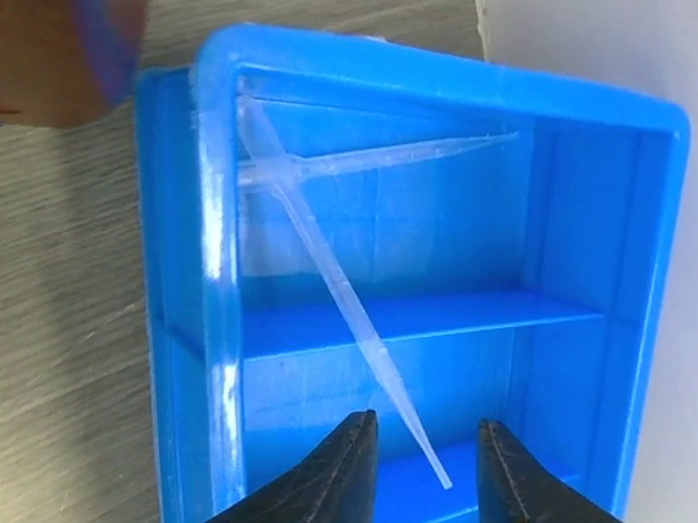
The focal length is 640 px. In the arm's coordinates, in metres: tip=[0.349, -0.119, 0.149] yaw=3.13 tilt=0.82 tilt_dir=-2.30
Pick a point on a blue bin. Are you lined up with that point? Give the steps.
Blue bin: at (499, 241)
Going straight down, the gripper lands at: (283, 349)
Offset right in the picture ≈ 0.138 m
Offset up in the picture ≈ 0.022 m
Picture right, in the arm's axes = (cos(yaw), sin(yaw)) = (cos(3.13), sin(3.13)) = (-1.000, 0.012)
Picture up, in the arm's axes = (-sin(yaw), cos(yaw)) = (-0.012, -1.000)
Move = offset right × picture right + offset up × picture up = 0.138 × (-1.000, 0.012) + 0.022 × (-0.012, -1.000) = (-0.138, -0.020) m
Goal = tip + move = (0.349, -0.119) + (-0.138, -0.020) = (0.211, -0.139) m
Distance to move = √((-0.138)² + (-0.020)²) = 0.139 m
Lined up (within 0.02 m)? 0.139 ≥ 0.02, so no
